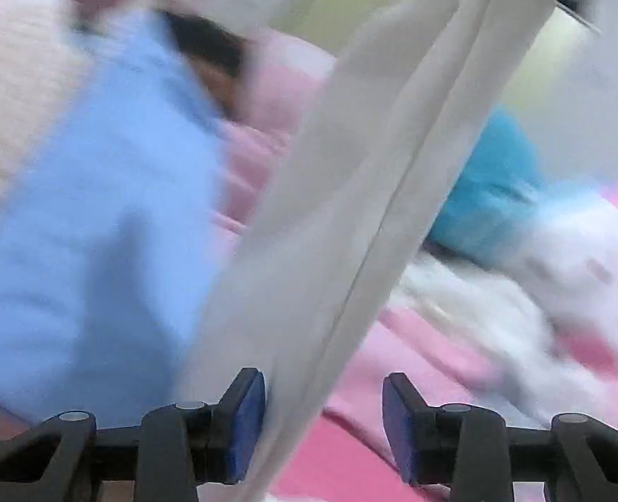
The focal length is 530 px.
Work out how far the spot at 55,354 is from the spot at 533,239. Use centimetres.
63cm.

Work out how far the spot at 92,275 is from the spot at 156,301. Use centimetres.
5cm.

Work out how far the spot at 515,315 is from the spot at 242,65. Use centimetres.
62cm.

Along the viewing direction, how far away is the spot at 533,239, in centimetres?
68cm.

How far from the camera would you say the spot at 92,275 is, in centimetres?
25cm.

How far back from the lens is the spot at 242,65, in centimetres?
91cm.

